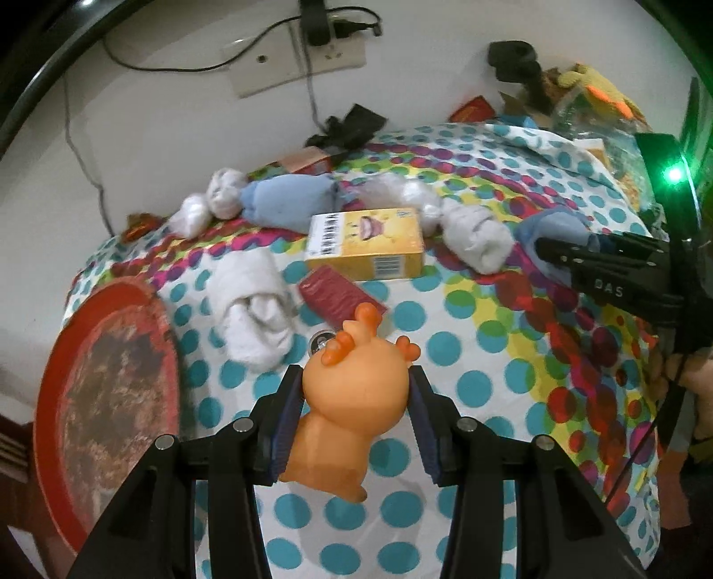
- In the actual world, the rolled white sock at (254, 311) is how far from the dark red packet at (341, 299)? (Unit: mm) No need to be exact.
- In the real scene, the rolled white sock at (254, 311) and the dark red packet at (341, 299) are separated by 56 mm, point to point.
- How much farther than the orange toy at (351, 401) is the rolled white sock at (254, 311) from the camera? (Unit: mm) No need to be exact.
- Compared with the orange toy at (351, 401), the rolled white sock at (254, 311) is farther from the lens by 73 mm.
- Seen from the camera, which is farther off, the yellow box at (366, 246) or the point at (280, 469)?
- In terms of distance to the camera, between the yellow box at (366, 246) and the point at (280, 469) the larger belongs to the yellow box at (366, 246).
- Please tell me the depth of the dark red packet at (341, 299) as seen from the camera. (Unit: mm) No need to be exact.
- Relative to the camera, the dark red packet at (341, 299) sits at a depth of 171 mm.
- please estimate depth for the point at (231, 389)
(Unit: mm) No need to be exact.
- The distance from the camera to the point at (231, 389) is 180 mm.
- How far does the point at (488, 419) lie from the point of view of this shot? (Unit: mm) No need to be exact.
- In this image, the depth of the point at (488, 419) is roughly 144 mm.
- Looking at this photo, is the point at (228, 410) or the point at (154, 267) farther from where the picture was taken?
- Between the point at (228, 410) and the point at (154, 267), the one lying at greater depth is the point at (154, 267).
- Tell me which of the point at (514, 219) and the point at (211, 421) sits nearer to the lens.
- Of the point at (211, 421) and the point at (514, 219), the one nearer the lens is the point at (211, 421).
